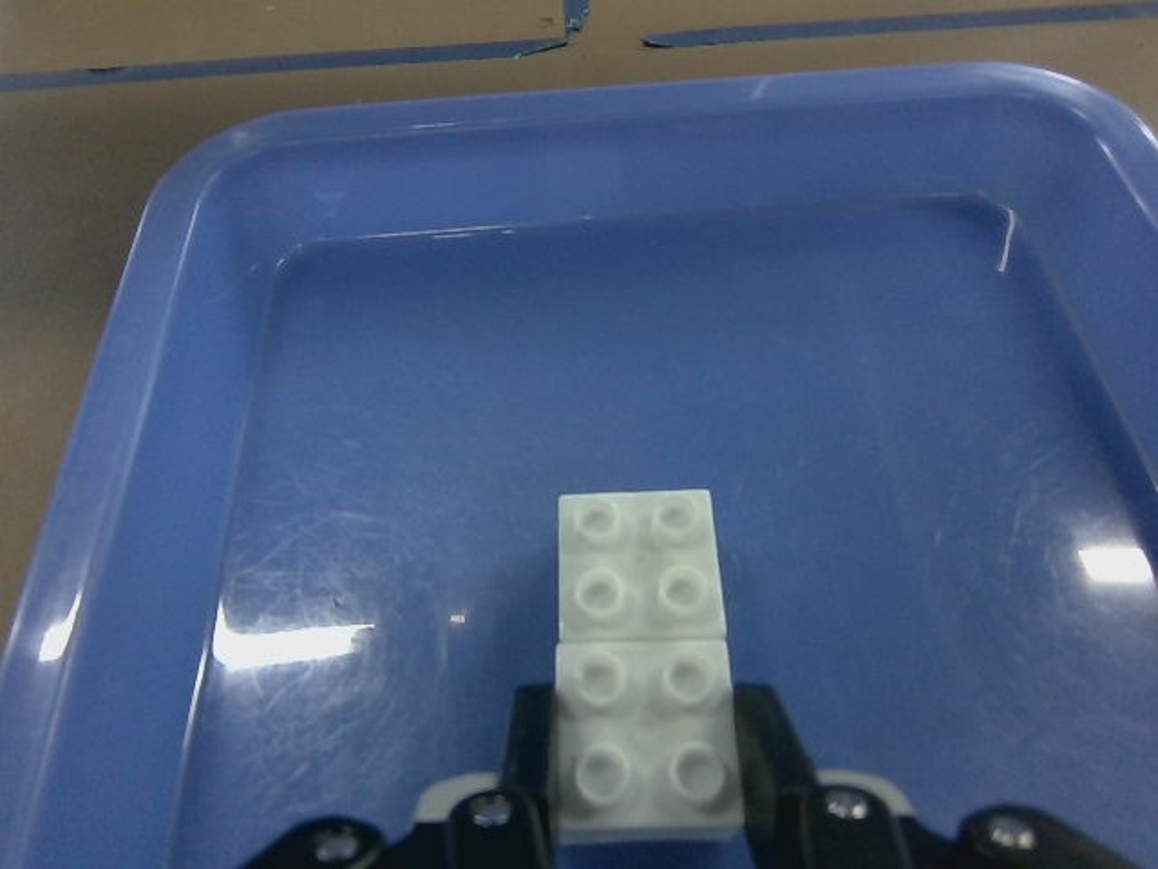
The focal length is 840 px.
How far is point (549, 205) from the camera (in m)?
0.251
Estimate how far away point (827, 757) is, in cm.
16.5
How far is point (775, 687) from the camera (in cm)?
17.3
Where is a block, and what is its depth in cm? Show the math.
Pixel: (637, 551)
Endpoints: (560, 567), (717, 564)
Span in the image = √((717 - 560)² + (567 - 564)²) = 157 px
Actual span ≈ 3.1 cm
Distance from the camera = focal length × actual span / span in the image = 840 × 3.1 / 157 = 16.6 cm
